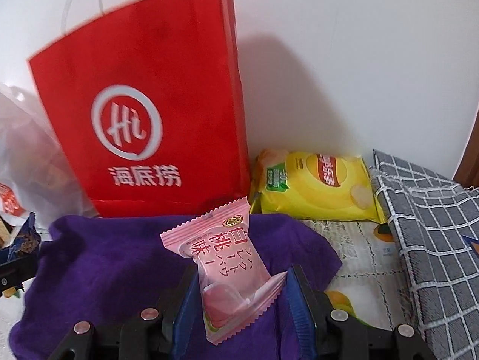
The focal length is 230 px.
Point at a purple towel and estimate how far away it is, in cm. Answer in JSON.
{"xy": [119, 268], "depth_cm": 25.8}
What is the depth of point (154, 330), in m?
0.067
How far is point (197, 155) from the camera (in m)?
0.219
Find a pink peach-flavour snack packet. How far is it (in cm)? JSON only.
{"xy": [224, 264], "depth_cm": 12.0}
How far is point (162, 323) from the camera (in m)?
0.069
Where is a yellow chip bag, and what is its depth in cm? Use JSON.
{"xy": [315, 185], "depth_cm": 28.5}
